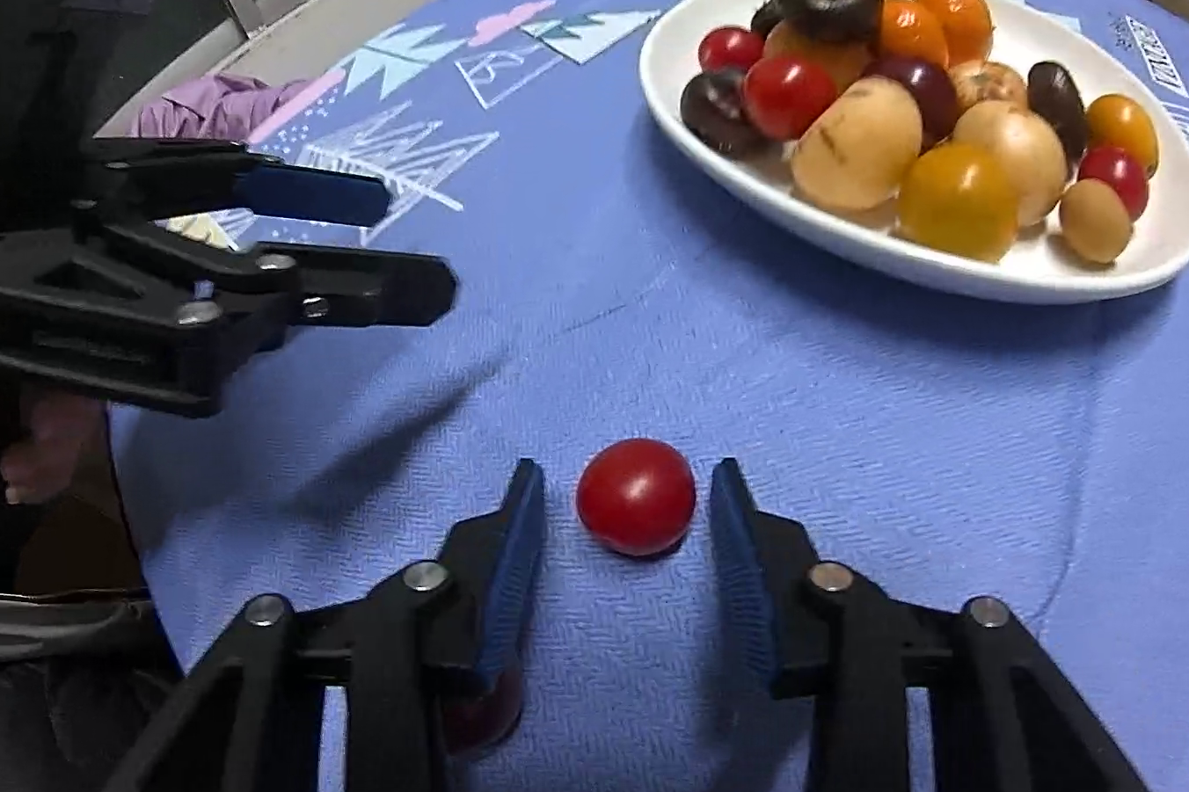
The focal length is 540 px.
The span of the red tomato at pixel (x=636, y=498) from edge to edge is three centimetres.
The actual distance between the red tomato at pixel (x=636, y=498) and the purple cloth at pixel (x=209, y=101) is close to ninety-seven centimetres.
